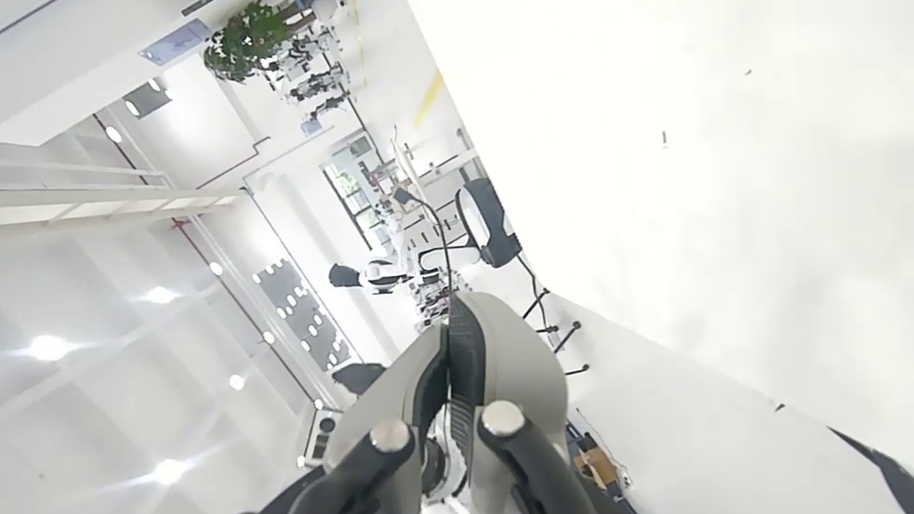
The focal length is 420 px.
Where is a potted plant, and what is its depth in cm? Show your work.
Location: (254, 32)
Edges: (214, 74), (278, 10)
Apparent span = √((278 − 214)² + (74 − 10)²) = 91 px
Real span ≈ 102.2 cm
Distance from the camera = focal length × real span / apparent span = 420 × 102.2 / 91 = 471.7 cm
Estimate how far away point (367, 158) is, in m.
6.68
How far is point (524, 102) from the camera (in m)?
0.43
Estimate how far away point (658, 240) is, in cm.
33.5
